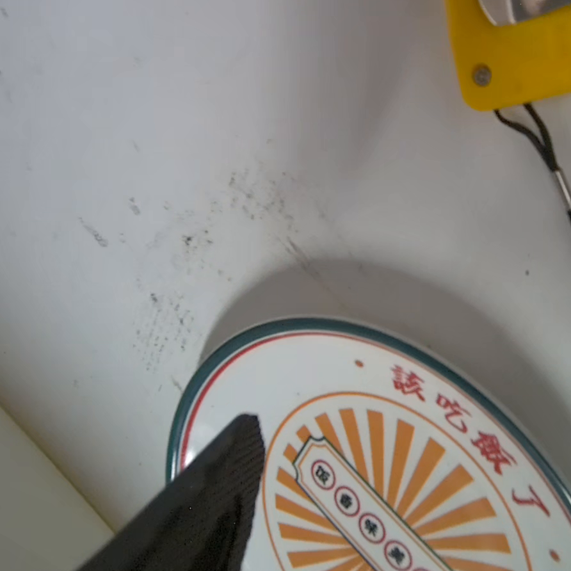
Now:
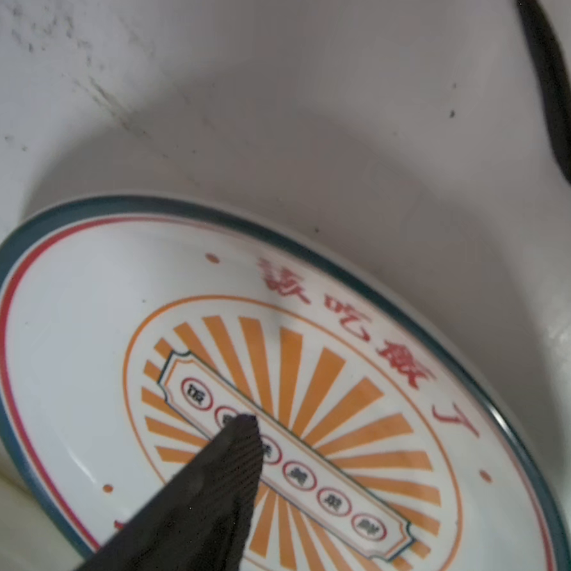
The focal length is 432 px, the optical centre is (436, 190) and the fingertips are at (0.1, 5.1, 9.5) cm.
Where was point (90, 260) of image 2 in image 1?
[268, 361]
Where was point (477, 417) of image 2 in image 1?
[550, 499]
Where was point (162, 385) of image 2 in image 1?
[296, 465]
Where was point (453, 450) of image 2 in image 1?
[528, 532]
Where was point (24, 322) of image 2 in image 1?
[208, 412]
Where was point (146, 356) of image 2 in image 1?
[288, 441]
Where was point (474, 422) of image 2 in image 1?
[547, 504]
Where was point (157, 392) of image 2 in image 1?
[290, 472]
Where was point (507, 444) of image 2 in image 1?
out of view
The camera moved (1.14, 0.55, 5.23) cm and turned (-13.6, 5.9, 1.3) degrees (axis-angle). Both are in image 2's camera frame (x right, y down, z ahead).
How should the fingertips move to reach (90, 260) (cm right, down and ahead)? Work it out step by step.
Same point in image 1: (268, 361)
Lens distortion: small
Without the rotation = (268, 361) rotated by (13.6, -5.9, -1.3) degrees = (230, 260)
Parallax in x = 230 − 90 = 140 px
Pixels from centre = 230 − 436 = -206 px
Depth = (focal length × move right − pixels from centre × move ahead) ÷ parallax = (432 × 1.14 − (-206) × 5.23) ÷ 140 = (492.48 − (-1077.38)) ÷ 140 = 1569.86 ÷ 140 = 11.2 cm
Right of the camera = (x − centre x) × depth ÷ focal length = (90 − 436) × 11.2 ÷ 432 = -9.0 cm
Down from the camera = (y − centre y) × depth ÷ focal length = (260 − 190) × 11.2 ÷ 432 = 1.8 cm
From the fingertips = (right, down, depth) − fingertips = (-9.0, 1.8, 11.2) − (0.1, 5.1, 9.5) = (-9.1, -3.3, 1.7) cm
Would the fingertips close on that exact spot? no
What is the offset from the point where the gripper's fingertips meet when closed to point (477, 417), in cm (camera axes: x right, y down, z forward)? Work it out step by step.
Same point in image 1: (550, 499)
Lens distortion: small, but non-square pixels can throw off triangulation
Depth by eye ≈ 9.4 cm
Right of the camera ≈ 0.9 cm
Down from the camera ≈ 4.6 cm
From the fingertips = (right, down, depth) − fingertips = (0.9, 4.6, 9.4) − (0.1, 5.1, 9.5) = (0.8, -0.5, -0.1) cm
Would the fingertips close on that exact spot? yes
